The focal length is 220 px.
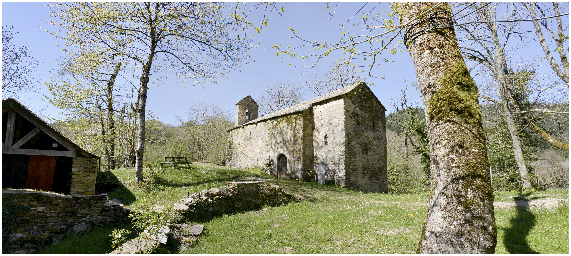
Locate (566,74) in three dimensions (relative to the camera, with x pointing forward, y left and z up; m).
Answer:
(7.21, -9.31, 1.75)

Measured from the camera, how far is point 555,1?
7.35 meters

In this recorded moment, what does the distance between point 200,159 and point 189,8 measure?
20.2 m

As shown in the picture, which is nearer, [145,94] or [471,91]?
[471,91]

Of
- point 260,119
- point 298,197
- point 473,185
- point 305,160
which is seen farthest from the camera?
point 260,119

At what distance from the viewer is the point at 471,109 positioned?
107 inches

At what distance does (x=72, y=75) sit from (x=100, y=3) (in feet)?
25.6

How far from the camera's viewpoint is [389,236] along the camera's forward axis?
206 inches

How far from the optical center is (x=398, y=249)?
449cm

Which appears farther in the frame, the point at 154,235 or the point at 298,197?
the point at 298,197

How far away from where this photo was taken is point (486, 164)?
264 cm

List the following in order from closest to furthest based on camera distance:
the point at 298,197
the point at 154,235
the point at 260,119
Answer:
the point at 154,235, the point at 298,197, the point at 260,119

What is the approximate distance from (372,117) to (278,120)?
6.22 m

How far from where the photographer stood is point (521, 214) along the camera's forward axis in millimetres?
5562

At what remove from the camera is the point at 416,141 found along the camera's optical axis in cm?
2814

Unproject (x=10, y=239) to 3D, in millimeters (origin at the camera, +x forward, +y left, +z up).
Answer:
(4836, 6098, -2478)

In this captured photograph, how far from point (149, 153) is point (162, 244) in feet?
69.6

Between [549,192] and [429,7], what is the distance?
1035 cm

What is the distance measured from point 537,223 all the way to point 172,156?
23.1 metres

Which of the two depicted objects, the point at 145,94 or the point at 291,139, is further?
the point at 291,139

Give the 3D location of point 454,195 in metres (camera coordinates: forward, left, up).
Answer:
(2.54, -1.98, -0.78)

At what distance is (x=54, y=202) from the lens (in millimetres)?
5664

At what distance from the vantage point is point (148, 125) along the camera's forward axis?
54.1 feet
